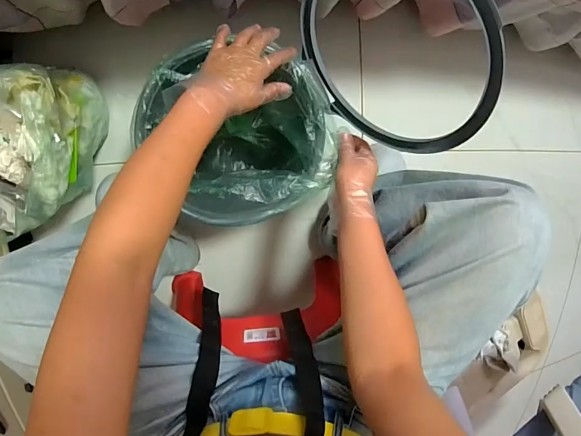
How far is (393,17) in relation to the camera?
2.364 ft

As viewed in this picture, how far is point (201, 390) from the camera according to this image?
451 mm

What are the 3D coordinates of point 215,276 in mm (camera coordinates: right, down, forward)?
(-170, 134, 858)

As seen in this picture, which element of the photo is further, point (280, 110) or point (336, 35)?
point (336, 35)

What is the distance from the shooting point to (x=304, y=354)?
0.50m

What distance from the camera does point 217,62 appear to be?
43.4 cm

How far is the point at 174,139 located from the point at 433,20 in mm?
635

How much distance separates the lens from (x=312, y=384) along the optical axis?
450mm

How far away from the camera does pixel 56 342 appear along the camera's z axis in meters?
0.23

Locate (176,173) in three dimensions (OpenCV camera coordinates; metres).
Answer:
(-0.106, -0.041, 0.345)

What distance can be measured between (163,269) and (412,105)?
62.2 cm

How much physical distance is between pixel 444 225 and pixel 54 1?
67.6cm

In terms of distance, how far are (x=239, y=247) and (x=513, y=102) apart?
80.0 centimetres

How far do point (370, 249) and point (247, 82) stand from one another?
0.25 meters

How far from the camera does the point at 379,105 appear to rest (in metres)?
0.81

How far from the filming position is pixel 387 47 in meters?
0.75

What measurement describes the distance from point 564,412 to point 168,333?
670mm

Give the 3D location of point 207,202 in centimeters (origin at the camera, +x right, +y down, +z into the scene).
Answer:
(-11.4, -2.1, 51.9)

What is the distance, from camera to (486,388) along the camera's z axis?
3.260 ft
